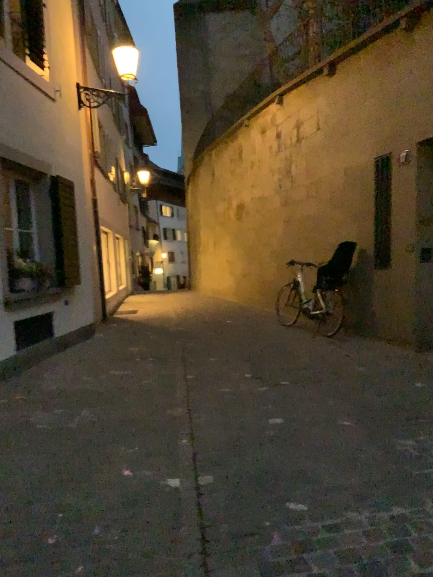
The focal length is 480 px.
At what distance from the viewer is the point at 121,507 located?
2510mm

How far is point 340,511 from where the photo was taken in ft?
7.72

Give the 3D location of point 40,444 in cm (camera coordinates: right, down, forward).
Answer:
(-120, 111, 330)

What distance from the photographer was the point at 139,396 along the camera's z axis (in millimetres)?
4320

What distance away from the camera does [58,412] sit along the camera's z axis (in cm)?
389

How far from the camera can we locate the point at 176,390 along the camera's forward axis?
455 cm

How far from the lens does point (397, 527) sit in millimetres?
2191

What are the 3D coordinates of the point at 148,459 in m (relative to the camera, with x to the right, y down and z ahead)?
(-0.43, 1.14, 3.08)

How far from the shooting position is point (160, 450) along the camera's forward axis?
10.5 ft

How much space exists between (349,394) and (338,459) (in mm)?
1291

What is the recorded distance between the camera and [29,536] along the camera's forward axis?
223 cm

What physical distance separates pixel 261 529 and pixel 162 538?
1.52ft

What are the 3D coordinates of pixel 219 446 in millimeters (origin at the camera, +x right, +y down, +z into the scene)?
(22, 1113, 3254)

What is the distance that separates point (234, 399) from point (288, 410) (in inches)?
23.2

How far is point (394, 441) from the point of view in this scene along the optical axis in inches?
121
